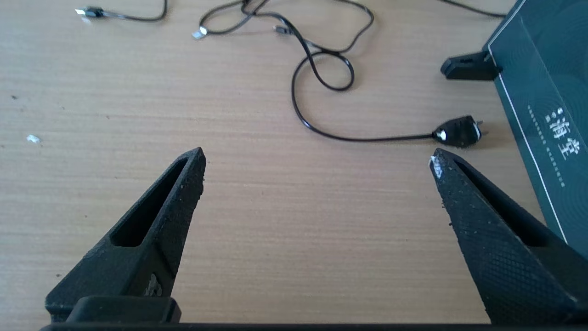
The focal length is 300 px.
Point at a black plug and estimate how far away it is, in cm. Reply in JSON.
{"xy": [458, 134], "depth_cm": 29.0}
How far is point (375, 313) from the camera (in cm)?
22.9
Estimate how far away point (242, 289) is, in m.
0.233
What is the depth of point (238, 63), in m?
0.336
